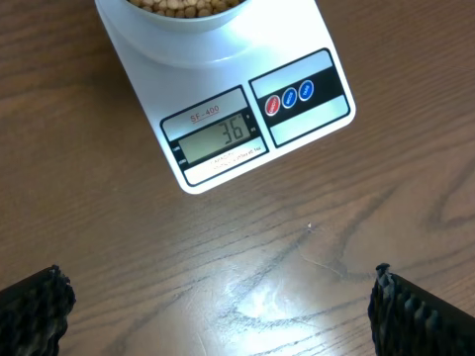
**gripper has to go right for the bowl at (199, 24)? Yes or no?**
No

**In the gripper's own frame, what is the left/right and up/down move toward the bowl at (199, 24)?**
Left by 1.3 centimetres / up by 7.1 centimetres

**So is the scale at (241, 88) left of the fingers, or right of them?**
Right

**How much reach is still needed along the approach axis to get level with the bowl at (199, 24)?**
Approximately 13.2 centimetres

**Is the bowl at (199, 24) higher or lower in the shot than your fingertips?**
Higher

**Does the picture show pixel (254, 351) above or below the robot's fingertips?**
Below

